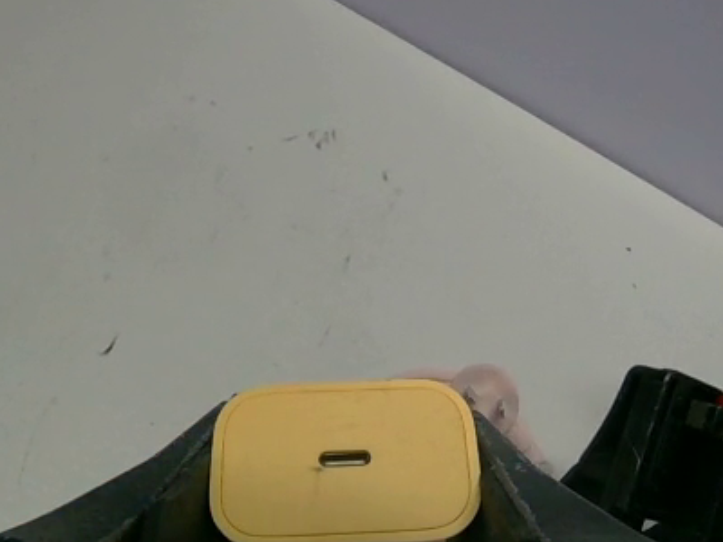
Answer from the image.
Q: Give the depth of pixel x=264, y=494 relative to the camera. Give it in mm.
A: It's about 104 millimetres away.
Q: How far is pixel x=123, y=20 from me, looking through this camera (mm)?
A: It's 474 millimetres away.
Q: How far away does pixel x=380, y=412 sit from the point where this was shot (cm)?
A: Roughly 11.2 centimetres.
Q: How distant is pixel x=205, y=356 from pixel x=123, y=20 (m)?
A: Looks like 0.257 metres.
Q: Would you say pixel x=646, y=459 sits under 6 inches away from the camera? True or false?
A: False.
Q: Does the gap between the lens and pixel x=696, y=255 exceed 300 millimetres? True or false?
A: True.
